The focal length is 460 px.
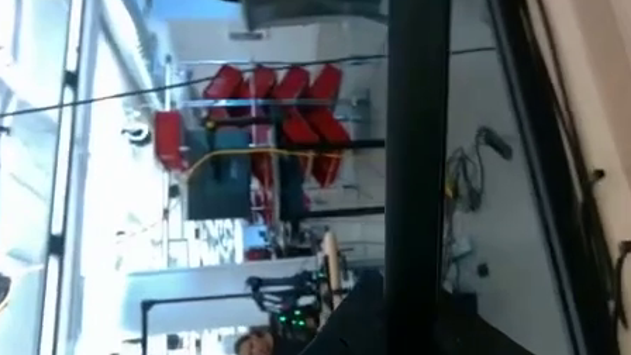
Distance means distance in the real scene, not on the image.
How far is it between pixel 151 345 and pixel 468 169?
7.296 ft

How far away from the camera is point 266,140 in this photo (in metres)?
2.590

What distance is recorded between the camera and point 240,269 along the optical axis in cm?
305.6

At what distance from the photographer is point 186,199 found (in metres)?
2.397

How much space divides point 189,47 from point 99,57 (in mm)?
611

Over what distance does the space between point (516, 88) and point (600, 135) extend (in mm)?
86

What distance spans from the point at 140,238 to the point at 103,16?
1.638 metres

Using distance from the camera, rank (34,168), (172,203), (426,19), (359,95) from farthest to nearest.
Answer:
(359,95)
(172,203)
(34,168)
(426,19)

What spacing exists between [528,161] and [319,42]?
3438mm

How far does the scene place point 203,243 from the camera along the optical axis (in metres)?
3.303

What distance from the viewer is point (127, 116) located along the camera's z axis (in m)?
3.416

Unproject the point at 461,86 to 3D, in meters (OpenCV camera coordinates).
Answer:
(0.764, -0.475, 2.357)

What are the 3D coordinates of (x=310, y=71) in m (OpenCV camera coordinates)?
(-0.028, -0.800, 3.552)

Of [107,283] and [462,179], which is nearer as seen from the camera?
[462,179]

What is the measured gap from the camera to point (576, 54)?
30.4cm

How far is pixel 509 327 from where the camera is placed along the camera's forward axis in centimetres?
192.1

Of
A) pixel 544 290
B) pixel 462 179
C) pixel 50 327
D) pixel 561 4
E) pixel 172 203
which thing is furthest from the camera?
pixel 172 203

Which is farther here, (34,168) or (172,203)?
(172,203)

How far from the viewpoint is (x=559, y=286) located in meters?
0.297

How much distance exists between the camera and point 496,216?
2.013 metres

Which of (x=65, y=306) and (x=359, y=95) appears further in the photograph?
(x=359, y=95)

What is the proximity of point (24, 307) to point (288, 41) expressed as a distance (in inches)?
96.64

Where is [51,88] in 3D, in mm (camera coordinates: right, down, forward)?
(-1674, -562, 3138)
